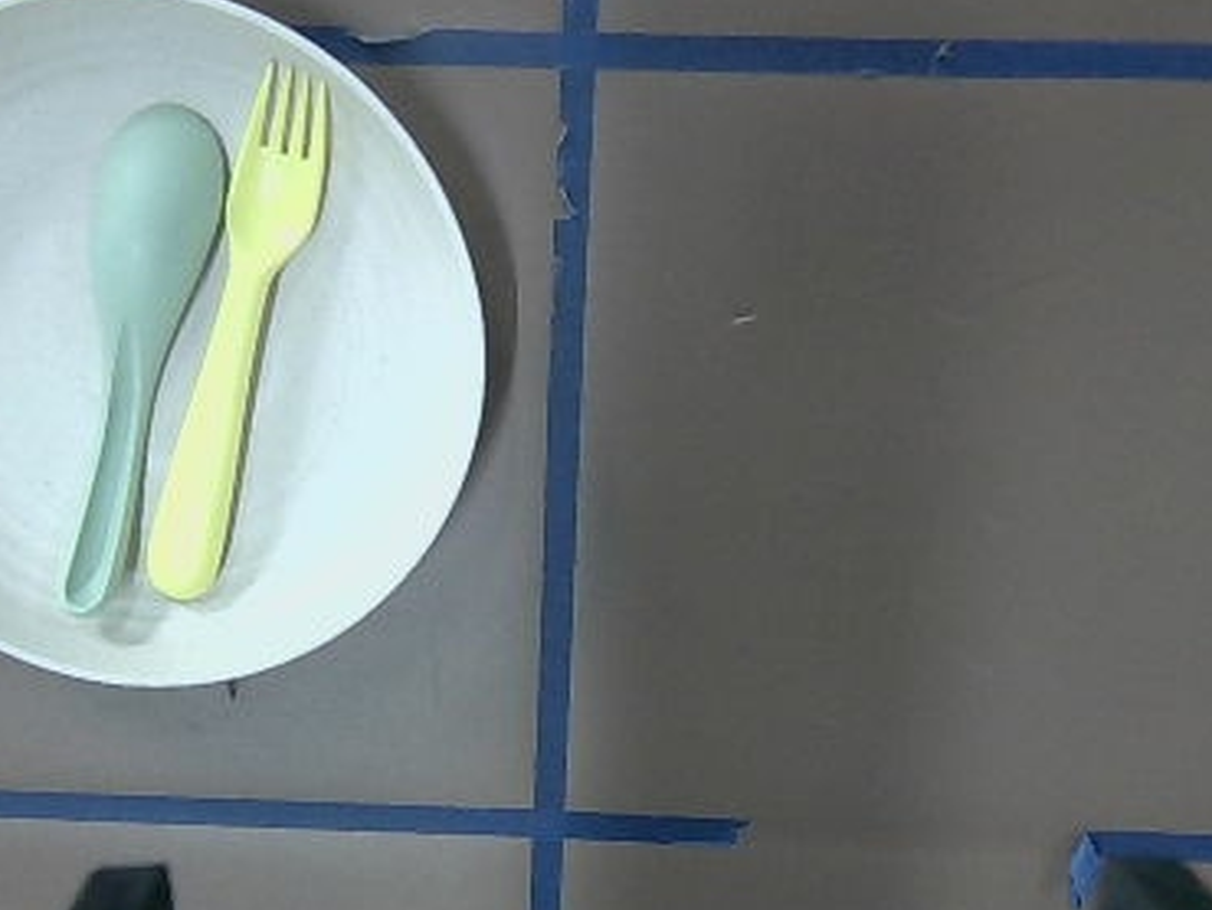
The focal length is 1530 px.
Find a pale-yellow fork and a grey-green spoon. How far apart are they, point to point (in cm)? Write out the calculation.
Pale-yellow fork: pixel (230, 355), depth ≈ 44.5 cm
Grey-green spoon: pixel (129, 306), depth ≈ 43.9 cm
Difference in the image plane ≈ 3.1 cm
Depth difference = 44.5 − 43.9 = 0.6 cm
Total distance = √(difference in the image plane² + depth difference²) = √(3.1² + 0.6²) = 3.2 cm
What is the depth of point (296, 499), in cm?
46.7
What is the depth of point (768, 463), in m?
0.457
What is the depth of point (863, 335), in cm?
44.5
